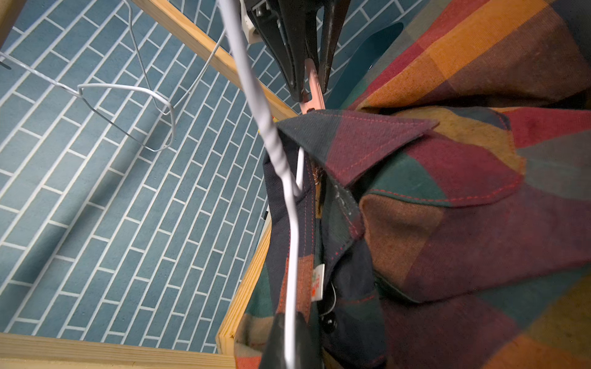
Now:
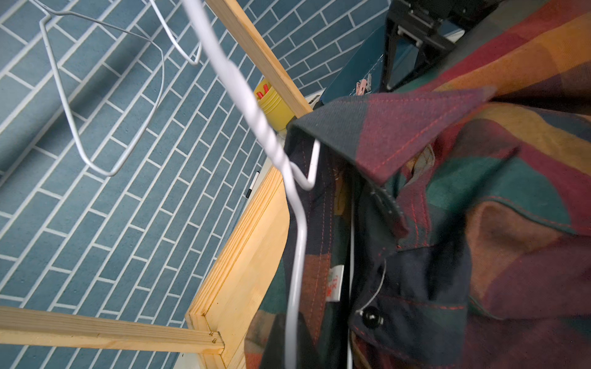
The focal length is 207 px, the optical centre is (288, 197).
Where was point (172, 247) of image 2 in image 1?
[200, 274]
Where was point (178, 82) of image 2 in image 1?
[194, 129]
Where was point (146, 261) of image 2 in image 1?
[179, 288]
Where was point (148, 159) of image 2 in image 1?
[174, 198]
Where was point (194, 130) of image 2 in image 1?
[210, 167]
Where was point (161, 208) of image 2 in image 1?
[188, 240]
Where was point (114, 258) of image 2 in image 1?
[152, 288]
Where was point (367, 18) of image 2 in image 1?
[350, 37]
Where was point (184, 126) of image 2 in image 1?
[201, 165]
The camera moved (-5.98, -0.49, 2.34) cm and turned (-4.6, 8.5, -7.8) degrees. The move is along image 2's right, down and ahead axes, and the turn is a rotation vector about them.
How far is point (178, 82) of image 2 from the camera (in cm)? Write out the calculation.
Same point in image 1: (194, 129)
Lens distortion: small, but non-square pixels can throw off triangulation
Depth by eye ~ 57.1 cm
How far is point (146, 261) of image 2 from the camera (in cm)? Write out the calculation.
Same point in image 1: (179, 288)
Lens distortion: small, but non-square pixels can throw off triangulation
Depth by eye ~ 52.7 cm
